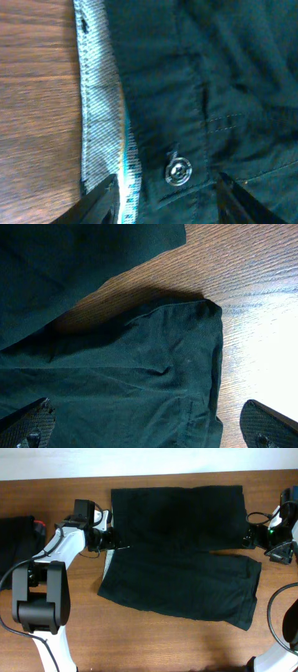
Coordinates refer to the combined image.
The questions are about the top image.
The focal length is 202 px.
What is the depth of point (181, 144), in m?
0.112
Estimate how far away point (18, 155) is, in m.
0.088
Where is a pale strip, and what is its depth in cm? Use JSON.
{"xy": [97, 112], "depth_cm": 9.3}
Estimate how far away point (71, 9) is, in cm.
9.0
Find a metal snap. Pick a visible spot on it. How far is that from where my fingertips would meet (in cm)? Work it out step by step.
Where the fingertips would meet: pixel (167, 183), depth ~ 9.5 cm
Metal snap: pixel (178, 171), depth ~ 11.1 cm
Ahead = object depth - fingertip depth = 11.1 - 9.5 = 1.6 cm
Right of the fingertips ~ 0.6 cm
Down from the fingertips ~ -0.1 cm
Total distance = sqrt(ahead**2 + right**2 + down**2) = sqrt(1.6**2 + 0.6**2 + (-0.1)**2) = 1.7 cm
